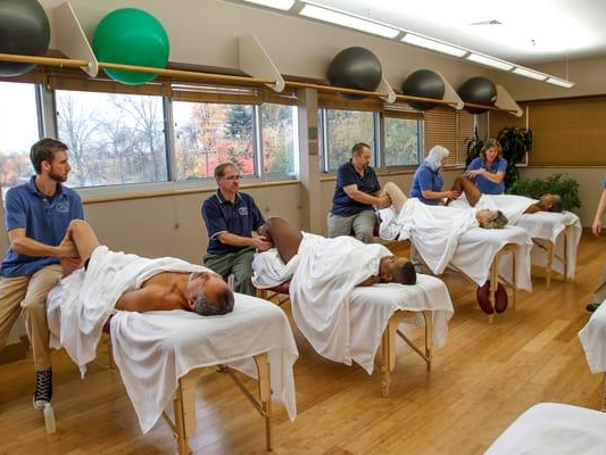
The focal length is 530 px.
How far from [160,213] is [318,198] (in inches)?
75.7

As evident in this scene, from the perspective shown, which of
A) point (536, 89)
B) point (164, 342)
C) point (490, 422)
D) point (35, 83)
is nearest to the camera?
point (164, 342)

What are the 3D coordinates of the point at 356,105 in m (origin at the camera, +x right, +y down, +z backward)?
(0.63, -1.44, -6.31)

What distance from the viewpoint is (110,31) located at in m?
3.36

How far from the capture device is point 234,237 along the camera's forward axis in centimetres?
346

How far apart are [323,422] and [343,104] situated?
13.9 ft

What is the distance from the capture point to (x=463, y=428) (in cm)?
251

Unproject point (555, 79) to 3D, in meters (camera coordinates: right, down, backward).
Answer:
(3.20, -1.88, -6.84)

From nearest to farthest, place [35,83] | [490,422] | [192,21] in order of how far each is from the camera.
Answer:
[490,422] < [35,83] < [192,21]

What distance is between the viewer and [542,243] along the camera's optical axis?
4.97 meters

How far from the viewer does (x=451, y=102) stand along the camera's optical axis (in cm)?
653

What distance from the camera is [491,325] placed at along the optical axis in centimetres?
400

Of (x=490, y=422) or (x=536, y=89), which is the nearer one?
(x=490, y=422)

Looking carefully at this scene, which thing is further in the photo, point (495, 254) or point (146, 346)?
point (495, 254)

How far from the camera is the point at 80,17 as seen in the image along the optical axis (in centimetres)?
353

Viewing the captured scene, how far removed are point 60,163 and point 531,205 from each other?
3.95 m

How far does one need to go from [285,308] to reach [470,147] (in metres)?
5.00

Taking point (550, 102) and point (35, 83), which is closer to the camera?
point (35, 83)

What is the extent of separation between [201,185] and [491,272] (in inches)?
99.1

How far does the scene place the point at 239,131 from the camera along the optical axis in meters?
5.14

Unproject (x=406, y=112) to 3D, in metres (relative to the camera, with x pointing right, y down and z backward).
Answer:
(1.38, -1.54, -7.15)

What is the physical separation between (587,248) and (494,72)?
3.24 meters

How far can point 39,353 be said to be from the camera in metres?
2.69
